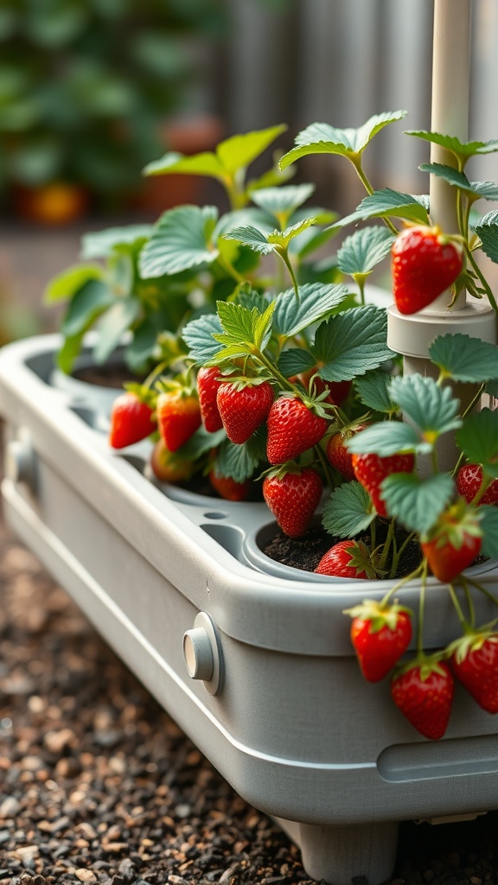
Q1. Please estimate the real-world length of the green strawberry leaf at (338,138), taking its longest visible dimension. [inches] Return JSON.
A1. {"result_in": 2.5}

Q2. The ripe red strawberry at (423,266) — how wide is it in reality? [inches] Return JSON.
A2. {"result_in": 1.2}

Q3. Camera-to-green strawberry leaf at (338,138) range? [inches] Return JSON.
A3. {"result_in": 34.4}

